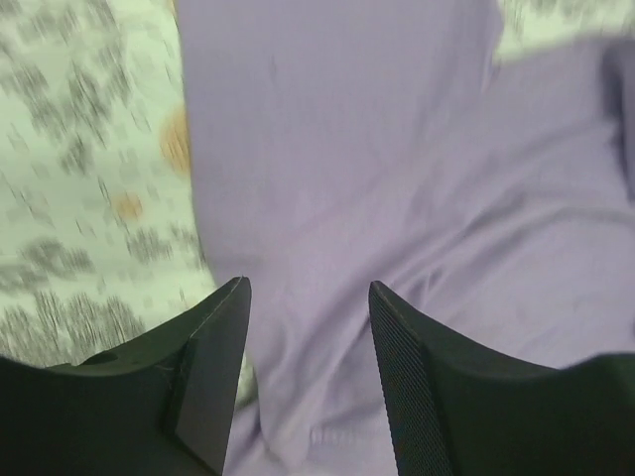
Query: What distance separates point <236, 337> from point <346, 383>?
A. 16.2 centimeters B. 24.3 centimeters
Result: A
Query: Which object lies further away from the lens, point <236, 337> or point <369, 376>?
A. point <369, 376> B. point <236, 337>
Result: A
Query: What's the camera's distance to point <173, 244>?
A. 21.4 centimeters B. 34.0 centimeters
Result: A
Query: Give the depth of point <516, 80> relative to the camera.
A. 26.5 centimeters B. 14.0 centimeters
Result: A
